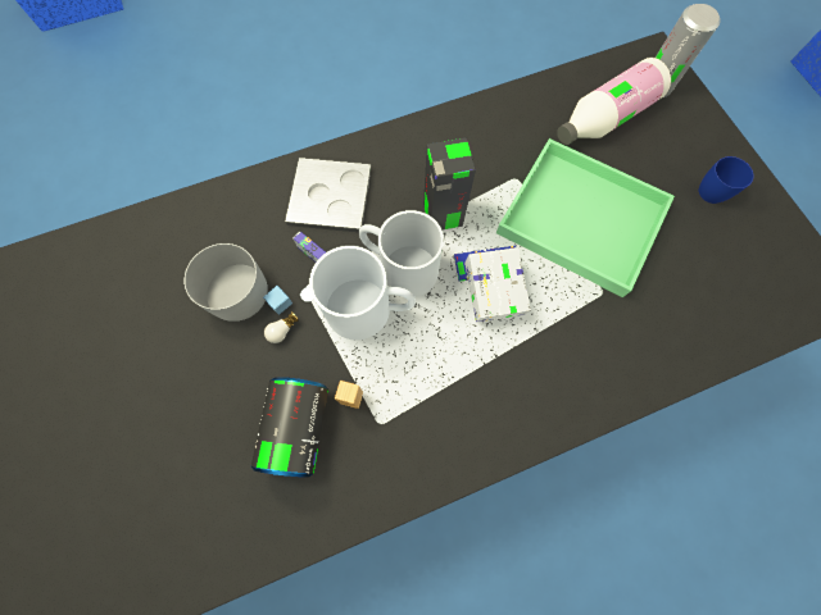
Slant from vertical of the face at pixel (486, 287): 81 deg
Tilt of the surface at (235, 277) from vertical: 90 deg
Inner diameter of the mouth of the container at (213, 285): 9.1 cm
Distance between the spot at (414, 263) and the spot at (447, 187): 13.0 cm
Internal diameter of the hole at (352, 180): 3.8 cm
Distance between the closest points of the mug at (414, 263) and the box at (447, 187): 2.9 cm
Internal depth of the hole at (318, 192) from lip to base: 1.0 cm
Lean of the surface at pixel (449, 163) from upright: 90 deg
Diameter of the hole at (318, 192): 3.4 cm
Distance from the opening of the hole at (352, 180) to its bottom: 0.5 cm
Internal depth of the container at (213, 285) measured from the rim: 6.1 cm
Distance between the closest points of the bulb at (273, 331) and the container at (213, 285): 3.2 cm
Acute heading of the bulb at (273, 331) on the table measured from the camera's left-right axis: 43 deg
